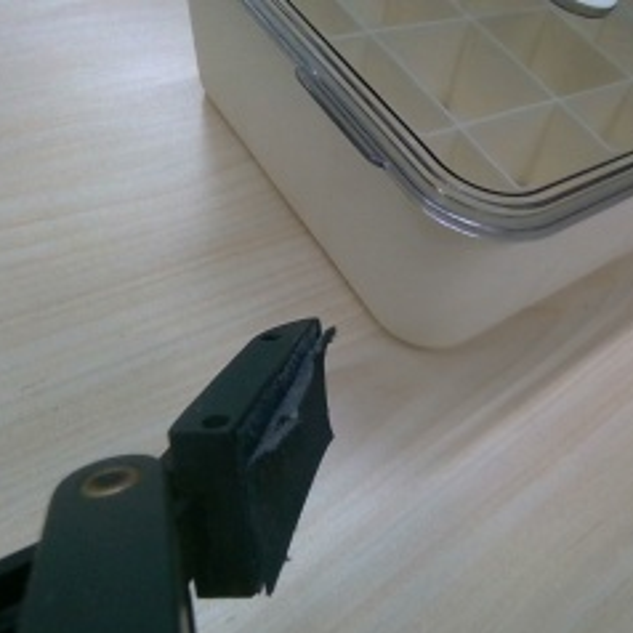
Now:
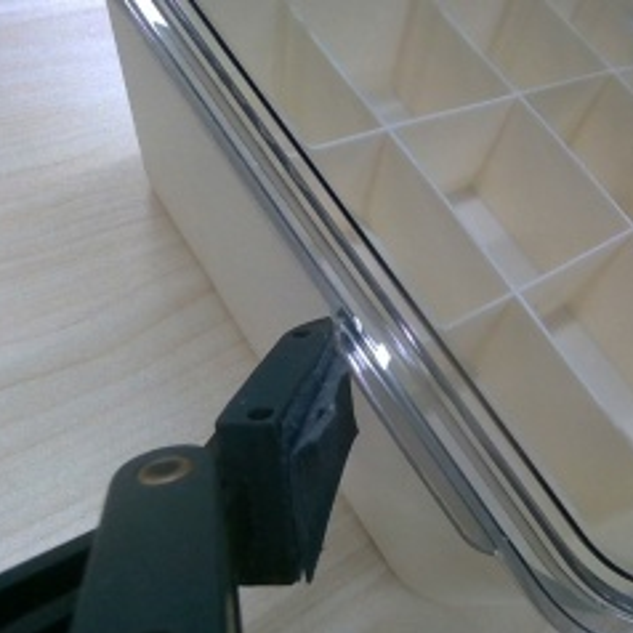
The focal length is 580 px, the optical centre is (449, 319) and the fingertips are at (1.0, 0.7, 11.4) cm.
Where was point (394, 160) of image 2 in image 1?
[377, 53]
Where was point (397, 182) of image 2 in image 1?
[379, 65]
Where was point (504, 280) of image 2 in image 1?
[449, 117]
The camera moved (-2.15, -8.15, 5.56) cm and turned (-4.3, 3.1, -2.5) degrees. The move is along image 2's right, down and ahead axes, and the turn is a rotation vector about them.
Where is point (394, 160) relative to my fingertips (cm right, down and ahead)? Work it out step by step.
Same point in image 1: (377, 53)
Lens distortion: small
Corrected for the turn = (377, 53) rotated by (4.3, -3.1, 2.5) degrees = (355, -8)
Disparity in y = -8 - 160 = -168 px
Pixels from centre = -8 - 319 = -327 px
Depth = (focal length * move down - pixels from centre * move ahead) / disparity = (580 * (-8.15) - (-327) * 5.56) / (-168) = (-4727 - (-1818.12)) / (-168) = -2908.88 / (-168) = 17.3 cm
Right of the camera = (x - centre x) * depth / focal length = (394 - 449) * 17.3 / 580 = -1.6 cm
Down from the camera = (y - centre y) * depth / focal length = (160 - 319) * 17.3 / 580 = -4.7 cm
Offset = (right, down, depth) - fingertips = (-1.6, -4.7, 17.3) - (1.0, 0.7, 11.4) = (-2.6, -5.4, 5.9) cm
Between the fingers? no
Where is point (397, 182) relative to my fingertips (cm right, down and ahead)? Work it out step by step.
Same point in image 1: (379, 65)
Lens distortion: small
Corrected for the turn = (379, 65) rotated by (4.3, -3.1, 2.5) degrees = (356, 5)
Disparity in y = 5 - 182 = -177 px
Pixels from centre = 5 - 319 = -314 px
Depth = (focal length * move down - pixels from centre * move ahead) / disparity = (580 * (-8.15) - (-314) * 5.56) / (-177) = (-4727 - (-1745.84)) / (-177) = -2981.16 / (-177) = 16.8 cm
Right of the camera = (x - centre x) * depth / focal length = (397 - 449) * 16.8 / 580 = -1.5 cm
Down from the camera = (y - centre y) * depth / focal length = (182 - 319) * 16.8 / 580 = -4.0 cm
Offset = (right, down, depth) - fingertips = (-1.5, -4.0, 16.8) - (1.0, 0.7, 11.4) = (-2.5, -4.7, 5.4) cm
Between the fingers? no
